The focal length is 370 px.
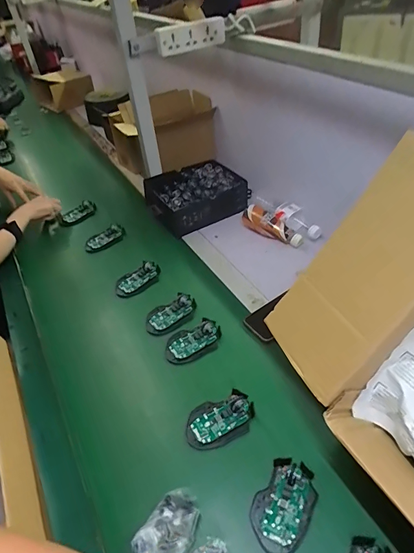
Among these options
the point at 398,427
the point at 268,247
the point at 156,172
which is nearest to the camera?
the point at 398,427

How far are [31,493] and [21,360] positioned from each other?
0.887 ft

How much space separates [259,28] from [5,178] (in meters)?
0.871

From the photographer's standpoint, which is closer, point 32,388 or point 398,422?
point 398,422

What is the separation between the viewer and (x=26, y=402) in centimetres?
67.1

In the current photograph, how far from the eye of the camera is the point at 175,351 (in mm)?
700

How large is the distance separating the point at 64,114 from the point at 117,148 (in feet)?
2.563

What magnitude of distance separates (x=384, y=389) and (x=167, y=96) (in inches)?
39.25

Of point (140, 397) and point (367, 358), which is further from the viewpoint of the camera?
point (140, 397)

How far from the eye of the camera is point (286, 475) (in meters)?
0.521

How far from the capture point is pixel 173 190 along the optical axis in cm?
103.7

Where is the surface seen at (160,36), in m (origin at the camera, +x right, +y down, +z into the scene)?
(-0.099, -0.504, 0.779)

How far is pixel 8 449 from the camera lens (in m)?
0.751

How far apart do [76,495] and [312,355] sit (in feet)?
1.497

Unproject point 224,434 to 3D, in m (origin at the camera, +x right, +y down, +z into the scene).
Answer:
(0.027, 0.247, 0.581)

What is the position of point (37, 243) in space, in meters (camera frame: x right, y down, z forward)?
(-0.482, -0.095, 1.055)

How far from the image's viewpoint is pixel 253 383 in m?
0.666

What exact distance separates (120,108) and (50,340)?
0.764 m

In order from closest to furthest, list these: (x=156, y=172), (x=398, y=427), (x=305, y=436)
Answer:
1. (x=398, y=427)
2. (x=305, y=436)
3. (x=156, y=172)

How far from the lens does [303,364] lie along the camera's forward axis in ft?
1.619

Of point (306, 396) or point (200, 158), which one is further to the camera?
point (200, 158)

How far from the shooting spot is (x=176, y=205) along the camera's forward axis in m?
1.015

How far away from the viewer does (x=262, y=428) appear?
2.135ft
